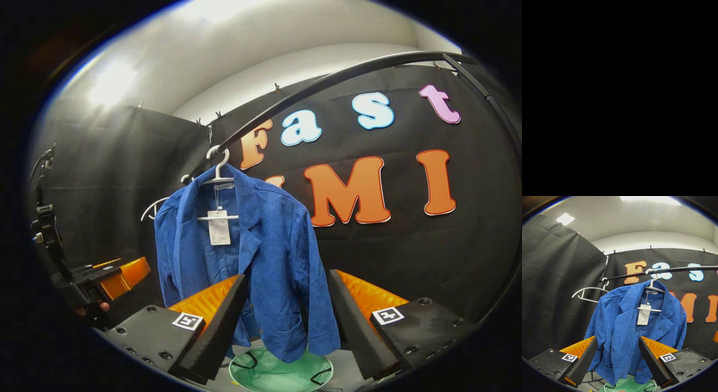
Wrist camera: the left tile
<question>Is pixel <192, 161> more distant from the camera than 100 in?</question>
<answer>Nope.</answer>
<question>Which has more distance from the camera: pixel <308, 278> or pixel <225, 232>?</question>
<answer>Pixel <225, 232>.</answer>
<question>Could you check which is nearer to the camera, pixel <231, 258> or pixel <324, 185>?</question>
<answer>Pixel <231, 258>.</answer>
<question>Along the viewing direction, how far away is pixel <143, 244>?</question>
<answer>About 31.1 in.</answer>
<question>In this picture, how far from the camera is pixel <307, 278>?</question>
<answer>About 13.8 in.</answer>
